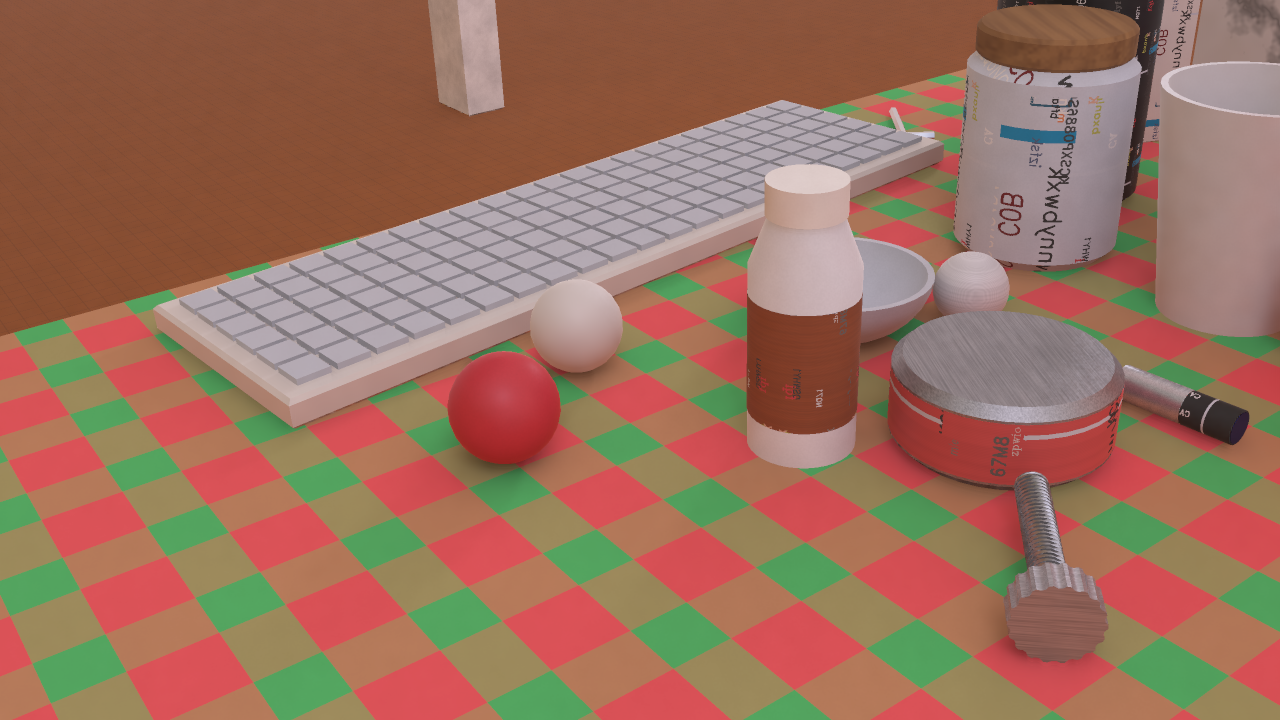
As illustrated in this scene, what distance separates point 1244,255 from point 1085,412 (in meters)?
0.147

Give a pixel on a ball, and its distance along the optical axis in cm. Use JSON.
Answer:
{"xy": [504, 407], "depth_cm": 47.1}

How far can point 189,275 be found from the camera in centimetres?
222.8

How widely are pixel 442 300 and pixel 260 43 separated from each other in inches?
131.32

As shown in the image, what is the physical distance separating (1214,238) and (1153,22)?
16.2cm

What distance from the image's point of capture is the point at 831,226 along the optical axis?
1.473 feet

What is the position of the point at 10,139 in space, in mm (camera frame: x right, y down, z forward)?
(-1435, -503, 2949)

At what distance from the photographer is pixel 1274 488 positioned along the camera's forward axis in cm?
46.4

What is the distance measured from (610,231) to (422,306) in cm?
11.5

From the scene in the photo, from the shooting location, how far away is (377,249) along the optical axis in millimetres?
648

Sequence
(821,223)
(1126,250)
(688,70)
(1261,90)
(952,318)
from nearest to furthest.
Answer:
(821,223)
(952,318)
(1261,90)
(1126,250)
(688,70)

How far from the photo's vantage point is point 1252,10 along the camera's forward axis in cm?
108.7

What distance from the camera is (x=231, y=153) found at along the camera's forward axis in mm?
2803

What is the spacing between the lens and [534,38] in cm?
359.4

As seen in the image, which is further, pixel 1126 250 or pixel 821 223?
pixel 1126 250

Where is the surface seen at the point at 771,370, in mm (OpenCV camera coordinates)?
(48, 4, 472)

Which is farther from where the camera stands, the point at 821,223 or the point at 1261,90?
the point at 1261,90

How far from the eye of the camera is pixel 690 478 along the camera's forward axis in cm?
48.3
